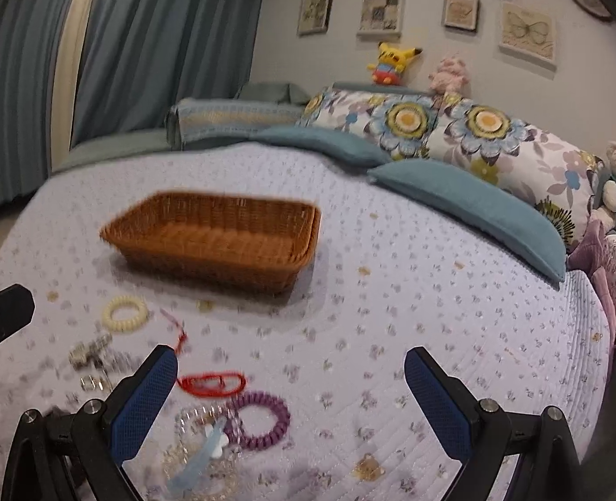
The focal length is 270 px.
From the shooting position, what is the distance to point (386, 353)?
25.7cm

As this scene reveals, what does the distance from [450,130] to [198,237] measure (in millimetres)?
902

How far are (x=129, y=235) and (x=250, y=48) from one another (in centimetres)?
253.5

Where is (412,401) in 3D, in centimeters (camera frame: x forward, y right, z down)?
(20.3, 9.6, 13.3)

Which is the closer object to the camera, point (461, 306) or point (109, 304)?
point (109, 304)

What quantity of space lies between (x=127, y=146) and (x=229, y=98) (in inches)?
51.29

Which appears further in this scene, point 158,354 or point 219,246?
point 219,246

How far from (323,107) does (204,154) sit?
61.9cm

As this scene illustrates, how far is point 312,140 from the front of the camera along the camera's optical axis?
942mm

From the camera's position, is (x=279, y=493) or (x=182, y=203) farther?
(x=182, y=203)

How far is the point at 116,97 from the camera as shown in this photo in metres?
1.52

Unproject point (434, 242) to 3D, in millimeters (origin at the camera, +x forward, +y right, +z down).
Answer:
(533, 269, -21)

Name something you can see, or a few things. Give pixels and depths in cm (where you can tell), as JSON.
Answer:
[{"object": "purple coil bracelet", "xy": [260, 420]}, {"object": "empty wicker basket", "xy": [215, 241], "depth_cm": 39.4}, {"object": "red cord", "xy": [213, 382]}, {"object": "cream coil ring", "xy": [125, 314]}, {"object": "pale blue clip", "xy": [202, 455], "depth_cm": 13.9}]

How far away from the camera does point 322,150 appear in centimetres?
92.9

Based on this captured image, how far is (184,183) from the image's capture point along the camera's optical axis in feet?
2.12

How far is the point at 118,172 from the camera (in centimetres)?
70.8

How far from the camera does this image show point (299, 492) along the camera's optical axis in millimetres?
126

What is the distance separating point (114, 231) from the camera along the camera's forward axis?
0.31 metres
